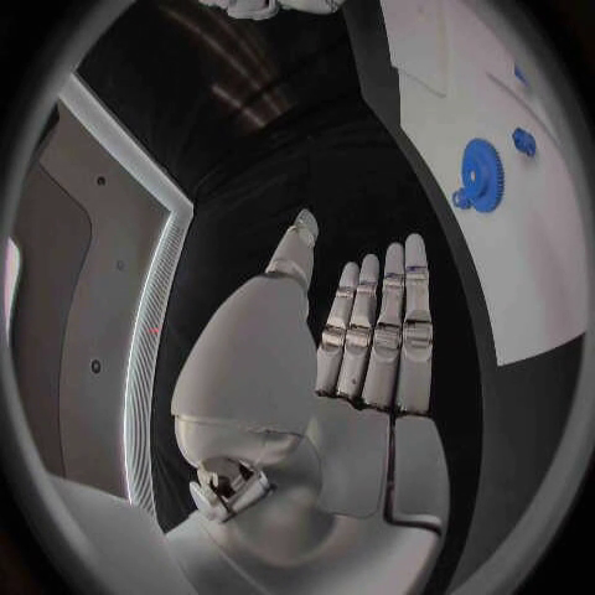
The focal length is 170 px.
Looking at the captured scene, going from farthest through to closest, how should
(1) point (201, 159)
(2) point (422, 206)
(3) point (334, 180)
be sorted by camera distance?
(1) point (201, 159) → (3) point (334, 180) → (2) point (422, 206)

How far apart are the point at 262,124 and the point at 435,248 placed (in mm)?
1275

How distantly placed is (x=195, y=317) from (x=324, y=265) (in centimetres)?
92.7

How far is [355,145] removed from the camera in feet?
2.739

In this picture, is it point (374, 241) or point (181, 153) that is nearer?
point (374, 241)

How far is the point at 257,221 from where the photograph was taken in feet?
3.283

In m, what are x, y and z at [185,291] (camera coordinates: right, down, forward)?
(-0.936, -0.036, 1.192)

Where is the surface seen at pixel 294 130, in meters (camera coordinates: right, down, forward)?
(-0.039, -0.986, 1.013)

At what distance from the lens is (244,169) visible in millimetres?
1274

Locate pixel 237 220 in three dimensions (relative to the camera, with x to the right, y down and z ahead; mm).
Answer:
(-443, -441, 1102)

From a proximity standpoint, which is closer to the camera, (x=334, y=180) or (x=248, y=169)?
(x=334, y=180)

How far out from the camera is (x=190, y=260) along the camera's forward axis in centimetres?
127.3

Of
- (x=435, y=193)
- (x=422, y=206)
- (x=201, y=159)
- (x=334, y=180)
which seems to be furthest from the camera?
(x=201, y=159)

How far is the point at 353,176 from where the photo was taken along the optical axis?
78.3 cm

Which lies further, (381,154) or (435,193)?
(381,154)

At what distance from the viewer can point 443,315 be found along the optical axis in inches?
16.92

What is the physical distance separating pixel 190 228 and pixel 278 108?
122.2cm

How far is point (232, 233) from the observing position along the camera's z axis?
1083 millimetres

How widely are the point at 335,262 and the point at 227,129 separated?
118.8cm

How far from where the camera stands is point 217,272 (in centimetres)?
104.8

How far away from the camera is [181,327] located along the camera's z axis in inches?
43.36

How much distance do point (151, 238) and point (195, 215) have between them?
19.35 inches

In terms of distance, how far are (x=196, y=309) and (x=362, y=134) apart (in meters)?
1.460
